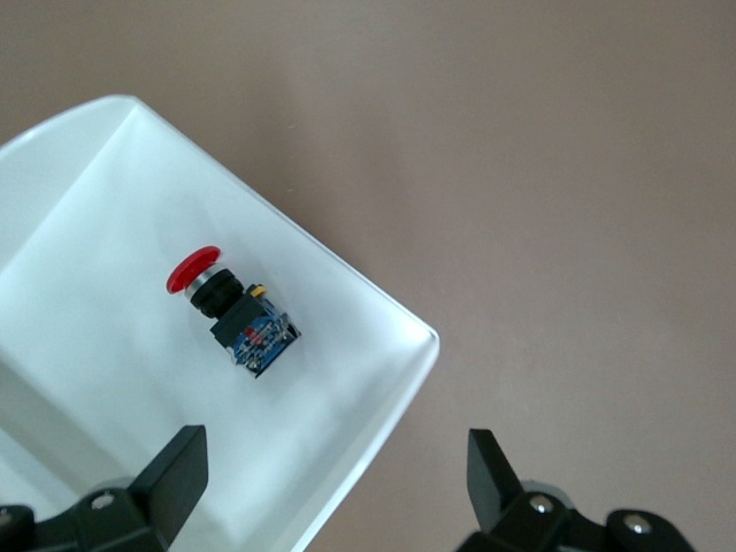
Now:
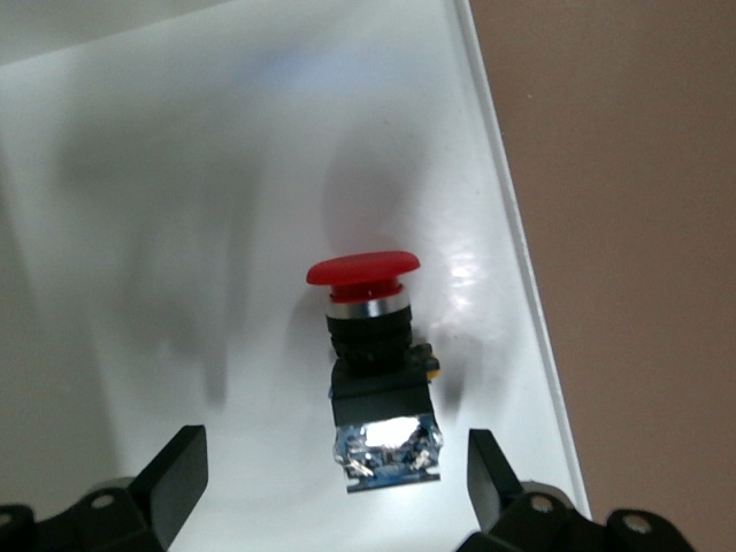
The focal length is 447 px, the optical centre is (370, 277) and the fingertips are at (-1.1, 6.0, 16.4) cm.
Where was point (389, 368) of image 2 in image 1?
[233, 302]
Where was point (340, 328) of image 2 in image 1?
[195, 299]
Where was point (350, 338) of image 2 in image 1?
[202, 301]
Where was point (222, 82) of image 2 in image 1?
[80, 236]
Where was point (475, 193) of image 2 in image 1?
[233, 199]
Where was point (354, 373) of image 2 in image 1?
[218, 316]
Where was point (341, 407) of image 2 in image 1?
[221, 336]
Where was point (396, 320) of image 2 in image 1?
[218, 277]
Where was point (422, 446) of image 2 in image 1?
[275, 327]
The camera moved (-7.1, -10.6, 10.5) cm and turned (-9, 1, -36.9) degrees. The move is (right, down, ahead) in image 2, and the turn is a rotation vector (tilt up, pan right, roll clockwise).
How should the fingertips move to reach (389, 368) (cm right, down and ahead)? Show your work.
In image 1: (233, 302)
Lens distortion: small
Without the rotation = (233, 302) rotated by (9, -1, 36.9) degrees = (257, 144)
Shift in y = 144 − 368 = -224 px
Pixels from centre = 144 − 277 = -133 px
Depth = (focal length × move down − pixels from centre × move ahead) / shift = (447 × (-10.6) − (-133) × 10.5) / (-224) = (-4738.2 − (-1396.5)) / (-224) = -3341.7 / (-224) = 14.9 cm
Right of the camera = (x − centre x) × depth / focal length = (389 − 370) × 14.9 / 447 = 0.6 cm
Down from the camera = (y − centre y) × depth / focal length = (368 − 277) × 14.9 / 447 = 3.0 cm
Offset = (right, down, depth) − fingertips = (0.6, 3.0, 14.9) − (-1.1, 6.0, 16.4) = (1.7, -3.0, -1.5) cm
Would closing now pinch that exact spot? no
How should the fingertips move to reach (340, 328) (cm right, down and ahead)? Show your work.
In image 1: (195, 299)
Lens distortion: small
Without the rotation = (195, 299) rotated by (9, -1, 36.9) degrees = (227, 117)
Shift in y = 117 − 328 = -211 px
Pixels from centre = 117 − 277 = -160 px
Depth = (focal length × move down − pixels from centre × move ahead) / shift = (447 × (-10.6) − (-160) × 10.5) / (-211) = (-4738.2 − (-1680)) / (-211) = -3058.2 / (-211) = 14.5 cm
Right of the camera = (x − centre x) × depth / focal length = (340 − 370) × 14.5 / 447 = -1.0 cm
Down from the camera = (y − centre y) × depth / focal length = (328 − 277) × 14.5 / 447 = 1.7 cm
Offset = (right, down, depth) − fingertips = (-1.0, 1.7, 14.5) − (-1.1, 6.0, 16.4) = (0.1, -4.3, -1.9) cm
Would closing now pinch that exact spot? no
